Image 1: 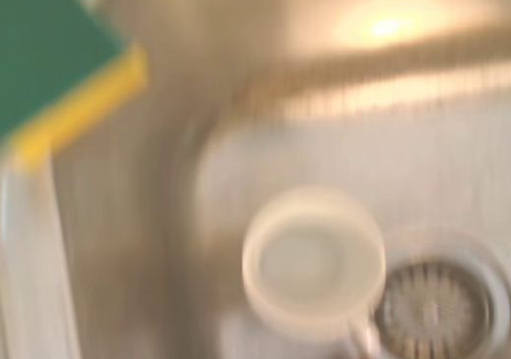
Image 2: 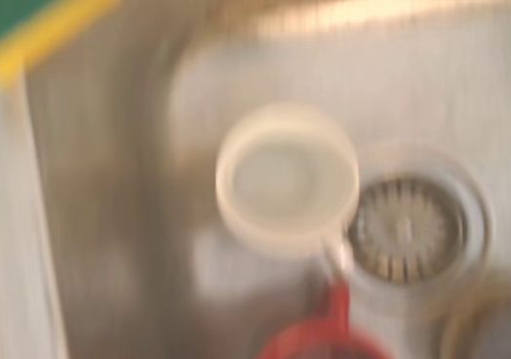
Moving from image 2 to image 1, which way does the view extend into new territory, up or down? up
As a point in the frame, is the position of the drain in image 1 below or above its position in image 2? below
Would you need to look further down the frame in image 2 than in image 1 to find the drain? no
